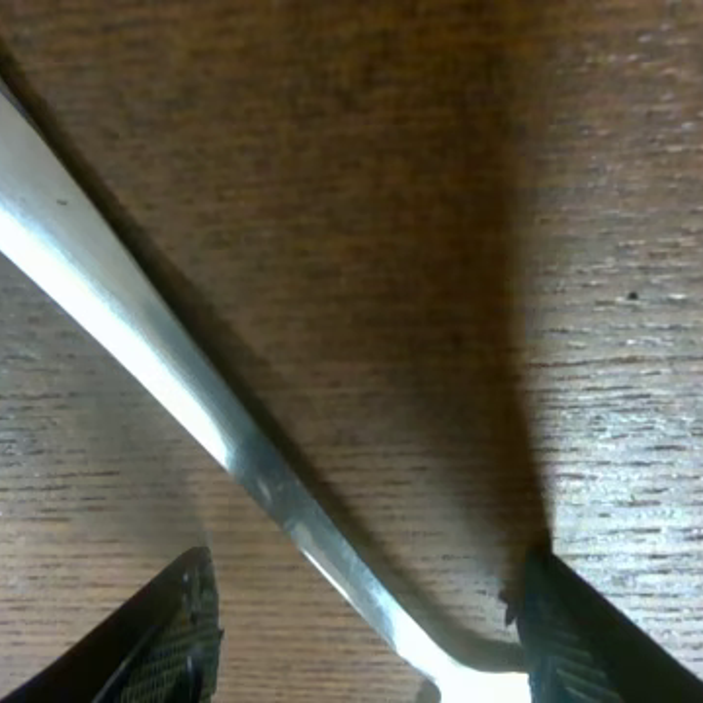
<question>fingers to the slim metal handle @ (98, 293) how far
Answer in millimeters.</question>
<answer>The distance separating the slim metal handle @ (98, 293) from the fingertips is 55 millimeters.</answer>
